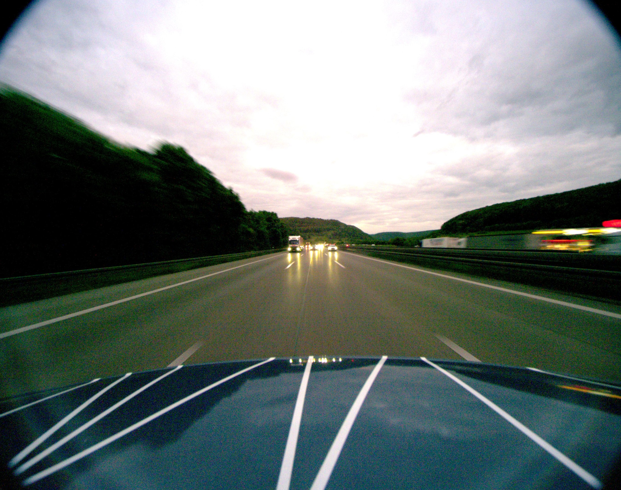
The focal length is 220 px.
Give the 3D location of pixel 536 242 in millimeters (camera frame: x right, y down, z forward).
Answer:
(34708, -734, 33673)

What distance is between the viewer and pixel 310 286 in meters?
8.75

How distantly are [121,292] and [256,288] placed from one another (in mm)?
5232

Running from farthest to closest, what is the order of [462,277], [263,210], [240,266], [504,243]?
[263,210] > [504,243] > [240,266] > [462,277]

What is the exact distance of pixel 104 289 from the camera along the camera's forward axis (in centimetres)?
907

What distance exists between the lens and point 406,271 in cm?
1206

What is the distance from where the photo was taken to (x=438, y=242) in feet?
192

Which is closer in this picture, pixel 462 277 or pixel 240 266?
pixel 462 277

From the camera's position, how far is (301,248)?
52978 millimetres

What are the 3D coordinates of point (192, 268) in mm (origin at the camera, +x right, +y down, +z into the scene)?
(-9052, 1631, 16567)

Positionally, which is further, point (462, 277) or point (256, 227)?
point (256, 227)

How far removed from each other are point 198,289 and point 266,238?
166 feet

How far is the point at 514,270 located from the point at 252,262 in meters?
19.5

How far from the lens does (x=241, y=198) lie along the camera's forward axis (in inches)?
1312

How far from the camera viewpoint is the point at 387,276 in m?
10.6

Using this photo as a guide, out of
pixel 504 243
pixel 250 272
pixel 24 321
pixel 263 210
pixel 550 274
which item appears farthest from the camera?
pixel 263 210

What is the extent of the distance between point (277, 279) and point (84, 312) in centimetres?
643

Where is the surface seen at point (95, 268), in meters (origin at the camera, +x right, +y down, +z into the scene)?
(-12.97, 1.25, 13.07)

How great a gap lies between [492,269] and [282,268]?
11.7 meters

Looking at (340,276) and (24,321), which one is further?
(340,276)

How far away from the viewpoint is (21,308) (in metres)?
6.48

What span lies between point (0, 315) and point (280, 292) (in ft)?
24.3

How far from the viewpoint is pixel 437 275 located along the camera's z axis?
1039cm
